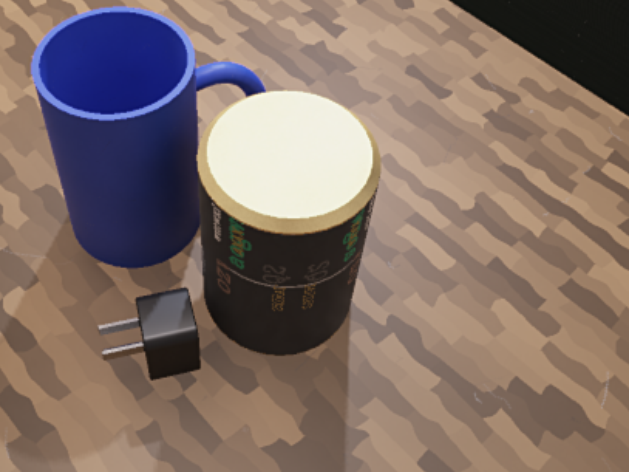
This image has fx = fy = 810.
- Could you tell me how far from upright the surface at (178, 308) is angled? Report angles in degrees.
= 90
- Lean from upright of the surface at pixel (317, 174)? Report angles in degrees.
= 90
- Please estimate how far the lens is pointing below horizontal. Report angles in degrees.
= 55
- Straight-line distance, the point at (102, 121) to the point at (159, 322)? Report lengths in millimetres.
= 92
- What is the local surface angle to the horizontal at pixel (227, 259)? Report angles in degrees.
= 90
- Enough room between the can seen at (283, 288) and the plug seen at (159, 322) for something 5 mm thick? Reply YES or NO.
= YES.
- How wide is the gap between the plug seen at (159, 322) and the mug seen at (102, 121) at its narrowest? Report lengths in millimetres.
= 36
